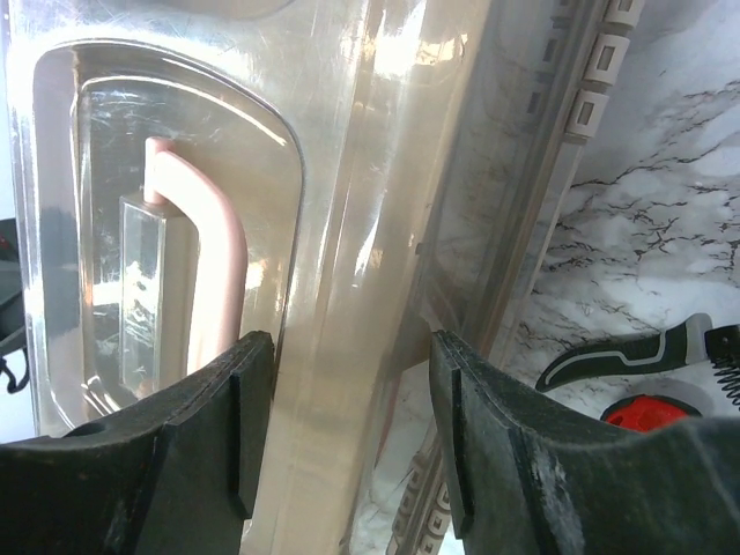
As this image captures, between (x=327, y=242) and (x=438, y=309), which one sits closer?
(x=327, y=242)

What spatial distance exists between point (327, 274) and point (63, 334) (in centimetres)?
16.2

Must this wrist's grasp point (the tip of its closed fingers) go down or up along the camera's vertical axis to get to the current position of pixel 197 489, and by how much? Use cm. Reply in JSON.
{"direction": "down", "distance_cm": 1.8}

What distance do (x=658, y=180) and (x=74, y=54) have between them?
0.843 ft

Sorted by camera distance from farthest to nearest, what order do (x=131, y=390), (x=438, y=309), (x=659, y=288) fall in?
(x=659, y=288) > (x=131, y=390) > (x=438, y=309)

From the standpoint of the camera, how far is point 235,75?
5.04 inches

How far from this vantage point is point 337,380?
13.7 cm

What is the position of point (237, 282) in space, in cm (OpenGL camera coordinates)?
(-4.4, -0.1, -14.9)

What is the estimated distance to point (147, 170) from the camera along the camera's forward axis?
6.03 inches

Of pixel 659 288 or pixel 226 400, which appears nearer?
pixel 226 400

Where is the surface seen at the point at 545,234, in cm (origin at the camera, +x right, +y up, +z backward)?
(7.5, 2.0, -19.6)

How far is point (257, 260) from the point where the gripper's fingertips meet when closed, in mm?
41

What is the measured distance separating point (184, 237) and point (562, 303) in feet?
0.700

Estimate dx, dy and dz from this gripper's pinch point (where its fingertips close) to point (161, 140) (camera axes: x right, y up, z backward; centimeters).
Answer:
(-6.5, 6.6, -0.1)

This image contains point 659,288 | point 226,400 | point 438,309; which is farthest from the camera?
point 659,288

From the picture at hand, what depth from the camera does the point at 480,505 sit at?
86mm

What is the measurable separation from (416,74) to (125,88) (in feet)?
0.368

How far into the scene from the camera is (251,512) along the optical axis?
115mm

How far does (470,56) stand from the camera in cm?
10.6

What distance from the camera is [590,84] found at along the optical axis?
16.8 centimetres

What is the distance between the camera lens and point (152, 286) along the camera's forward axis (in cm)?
16.8

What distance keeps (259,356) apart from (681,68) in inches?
9.12

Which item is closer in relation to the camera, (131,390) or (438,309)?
(438,309)

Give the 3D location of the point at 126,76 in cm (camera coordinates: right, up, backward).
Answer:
(-8.6, 7.1, -15.6)

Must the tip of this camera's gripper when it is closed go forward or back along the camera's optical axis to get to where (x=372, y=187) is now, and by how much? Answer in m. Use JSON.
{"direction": "back", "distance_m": 0.033}

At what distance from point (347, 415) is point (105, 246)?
0.125 meters

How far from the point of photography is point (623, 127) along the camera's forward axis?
237 mm
